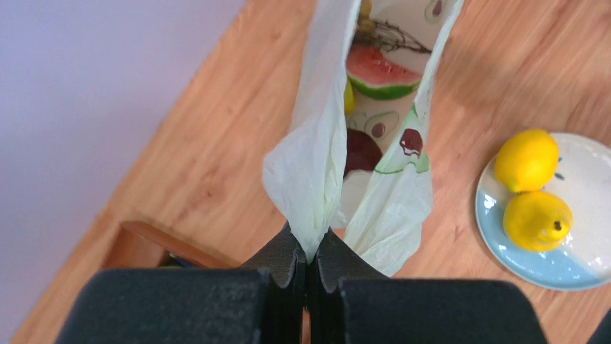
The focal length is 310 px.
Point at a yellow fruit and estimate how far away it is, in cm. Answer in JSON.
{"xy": [529, 153], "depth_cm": 37.7}
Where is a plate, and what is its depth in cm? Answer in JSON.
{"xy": [571, 268], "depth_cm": 40.6}
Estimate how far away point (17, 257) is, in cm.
47.0
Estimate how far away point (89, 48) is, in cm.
38.3
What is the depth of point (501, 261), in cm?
41.5
